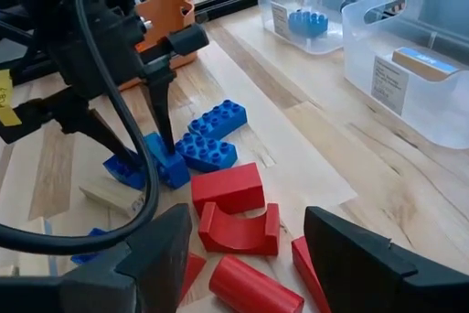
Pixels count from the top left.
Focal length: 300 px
Does the blue brick seen at x=223, y=119 miss out on being the less distant of it and the red cylinder seen at x=268, y=303 from the lens?
yes
If you cropped rows off the bottom of the photo one at a time, which of the blue brick seen at x=223, y=119 or the red arch-shaped block seen at x=231, y=234 would disappear first?
the red arch-shaped block
